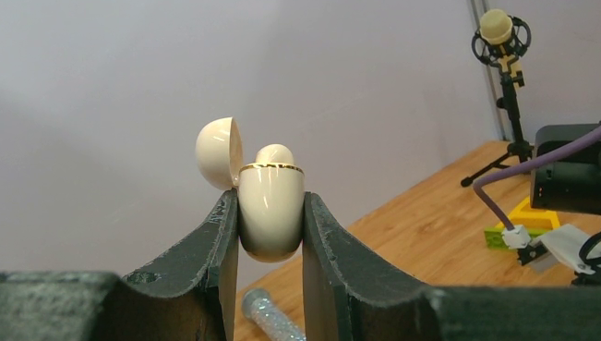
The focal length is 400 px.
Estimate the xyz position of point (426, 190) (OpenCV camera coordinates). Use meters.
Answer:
(0.264, 0.042, 0.860)

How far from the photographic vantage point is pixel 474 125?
96.4 cm

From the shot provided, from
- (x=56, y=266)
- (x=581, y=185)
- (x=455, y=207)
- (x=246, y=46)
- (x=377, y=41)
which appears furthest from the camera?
(x=377, y=41)

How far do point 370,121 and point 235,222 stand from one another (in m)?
0.74

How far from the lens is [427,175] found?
91.9 cm

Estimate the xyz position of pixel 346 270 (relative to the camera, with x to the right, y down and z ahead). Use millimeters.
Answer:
(9, 20, 83)

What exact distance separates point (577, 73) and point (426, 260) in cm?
50.6

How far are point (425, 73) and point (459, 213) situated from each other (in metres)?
0.32

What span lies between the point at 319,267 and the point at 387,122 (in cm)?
79.1

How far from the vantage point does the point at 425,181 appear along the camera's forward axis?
2.974ft

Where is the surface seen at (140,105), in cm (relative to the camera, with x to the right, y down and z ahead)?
(-26.1, -10.5, 63.1)

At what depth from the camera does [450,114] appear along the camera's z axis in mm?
926

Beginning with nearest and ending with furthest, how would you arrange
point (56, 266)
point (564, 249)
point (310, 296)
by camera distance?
point (310, 296) < point (564, 249) < point (56, 266)

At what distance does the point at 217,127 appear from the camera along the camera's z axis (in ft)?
0.45

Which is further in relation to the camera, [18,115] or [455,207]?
[455,207]

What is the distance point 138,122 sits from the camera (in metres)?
0.63

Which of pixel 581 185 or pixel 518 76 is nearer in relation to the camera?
pixel 581 185

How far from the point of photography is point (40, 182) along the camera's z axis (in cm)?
58.1

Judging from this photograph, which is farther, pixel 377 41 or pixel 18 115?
pixel 377 41

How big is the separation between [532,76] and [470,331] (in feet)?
3.29

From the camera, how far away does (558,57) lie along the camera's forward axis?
0.82 m

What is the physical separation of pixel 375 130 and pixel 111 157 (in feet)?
1.68

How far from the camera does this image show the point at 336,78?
2.571 feet
